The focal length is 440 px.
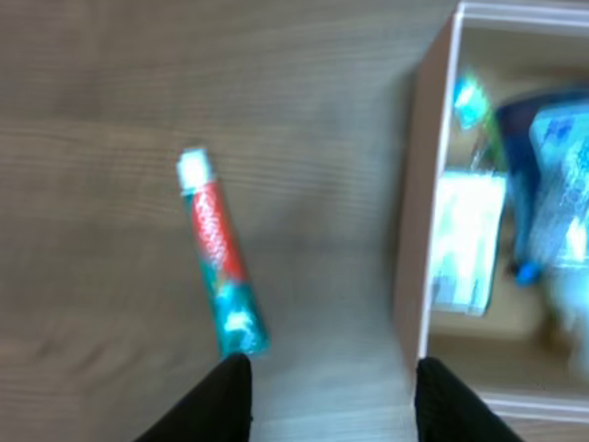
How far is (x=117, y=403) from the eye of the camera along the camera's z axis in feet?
1.10

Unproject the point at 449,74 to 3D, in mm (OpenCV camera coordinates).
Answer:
(69, -66, 188)

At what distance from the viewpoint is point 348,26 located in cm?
29.1

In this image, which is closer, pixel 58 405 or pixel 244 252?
pixel 244 252

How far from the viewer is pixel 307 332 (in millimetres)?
313

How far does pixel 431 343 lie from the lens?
29.8cm

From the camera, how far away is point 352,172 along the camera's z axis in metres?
0.30

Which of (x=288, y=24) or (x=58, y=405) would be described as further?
(x=58, y=405)

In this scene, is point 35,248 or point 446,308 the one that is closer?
point 446,308

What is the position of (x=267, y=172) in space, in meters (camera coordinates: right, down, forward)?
(-0.018, -0.034, 0.306)

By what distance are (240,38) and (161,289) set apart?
0.18m

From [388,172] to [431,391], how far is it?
0.759ft

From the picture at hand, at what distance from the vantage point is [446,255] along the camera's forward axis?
0.27 meters

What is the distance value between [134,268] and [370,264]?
168mm

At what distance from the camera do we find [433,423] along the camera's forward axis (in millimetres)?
78

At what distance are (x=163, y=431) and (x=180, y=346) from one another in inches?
10.87

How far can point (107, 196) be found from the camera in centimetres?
32.1

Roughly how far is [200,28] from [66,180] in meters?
0.14

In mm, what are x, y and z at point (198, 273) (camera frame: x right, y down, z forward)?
(-67, 38, 318)

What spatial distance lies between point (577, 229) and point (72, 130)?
33.1 cm

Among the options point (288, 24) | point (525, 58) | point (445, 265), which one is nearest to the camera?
point (525, 58)

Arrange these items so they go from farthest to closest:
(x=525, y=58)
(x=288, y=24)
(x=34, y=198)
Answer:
(x=34, y=198) > (x=288, y=24) > (x=525, y=58)

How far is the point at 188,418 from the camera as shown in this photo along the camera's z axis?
0.220 feet
